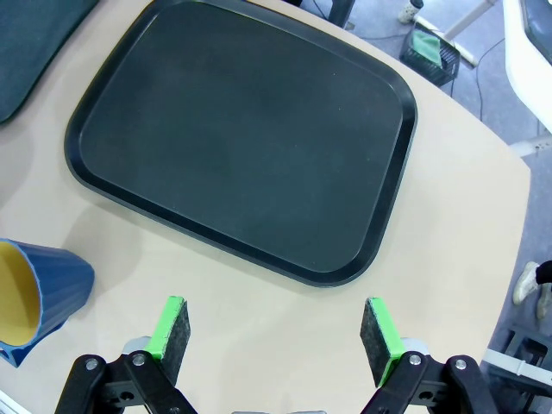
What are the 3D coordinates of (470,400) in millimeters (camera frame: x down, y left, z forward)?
(53, -55, 65)

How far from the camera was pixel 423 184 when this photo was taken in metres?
0.345

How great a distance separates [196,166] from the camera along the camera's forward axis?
0.297 metres

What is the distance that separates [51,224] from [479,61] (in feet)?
7.163

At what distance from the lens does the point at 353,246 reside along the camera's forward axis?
319mm

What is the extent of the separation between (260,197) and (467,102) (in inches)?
66.85

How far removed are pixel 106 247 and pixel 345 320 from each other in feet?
0.852

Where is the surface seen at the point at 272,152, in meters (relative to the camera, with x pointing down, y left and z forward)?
(-0.062, 0.005, 0.312)

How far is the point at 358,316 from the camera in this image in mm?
319

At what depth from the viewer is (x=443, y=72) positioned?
4.260ft

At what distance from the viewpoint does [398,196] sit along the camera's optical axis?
33.7 centimetres

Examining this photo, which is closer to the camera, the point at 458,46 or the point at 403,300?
the point at 403,300

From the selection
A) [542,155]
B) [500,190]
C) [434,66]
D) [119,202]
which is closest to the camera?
[119,202]

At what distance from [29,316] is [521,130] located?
7.653ft

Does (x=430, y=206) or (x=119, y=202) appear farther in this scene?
(x=430, y=206)

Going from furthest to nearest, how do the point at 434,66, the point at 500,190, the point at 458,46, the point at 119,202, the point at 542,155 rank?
the point at 542,155, the point at 458,46, the point at 434,66, the point at 500,190, the point at 119,202

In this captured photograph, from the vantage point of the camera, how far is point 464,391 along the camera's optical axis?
0.069 metres

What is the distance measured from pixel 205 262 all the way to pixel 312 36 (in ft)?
0.928

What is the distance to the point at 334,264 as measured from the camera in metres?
0.314

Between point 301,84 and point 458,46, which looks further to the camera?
point 458,46

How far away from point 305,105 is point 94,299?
0.303m

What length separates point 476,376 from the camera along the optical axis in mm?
74

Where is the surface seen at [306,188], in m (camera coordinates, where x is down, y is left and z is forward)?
(-0.026, -0.030, 0.315)
